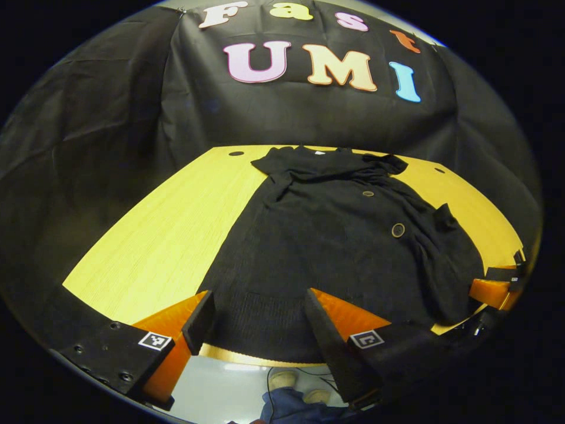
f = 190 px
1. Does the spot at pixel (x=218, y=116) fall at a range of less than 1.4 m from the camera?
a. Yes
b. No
a
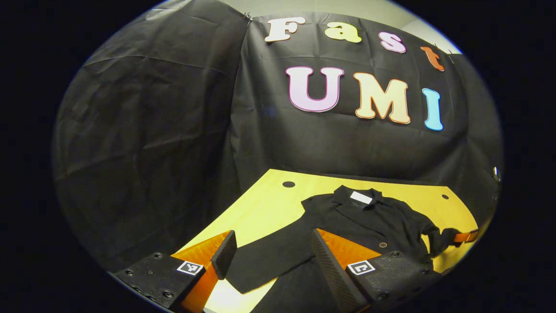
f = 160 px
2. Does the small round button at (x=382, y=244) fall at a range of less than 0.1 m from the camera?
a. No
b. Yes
a
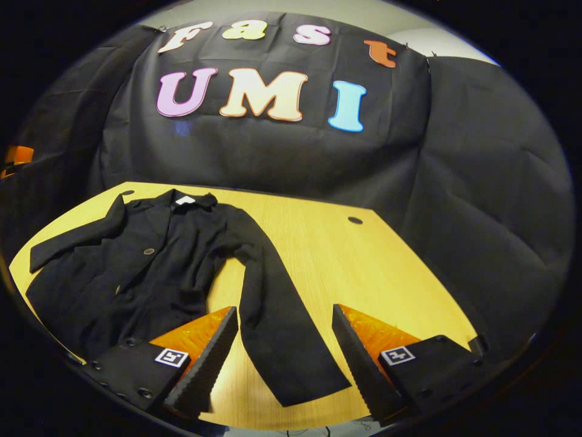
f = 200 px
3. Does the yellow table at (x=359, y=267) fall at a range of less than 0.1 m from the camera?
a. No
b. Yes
a
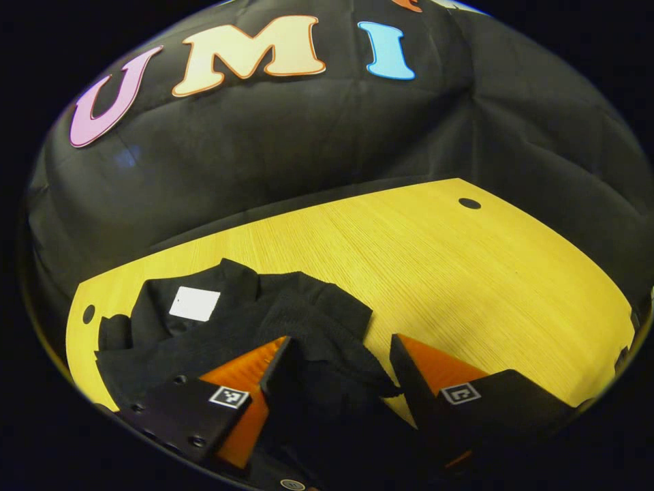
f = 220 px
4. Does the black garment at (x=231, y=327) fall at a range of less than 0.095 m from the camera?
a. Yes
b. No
b
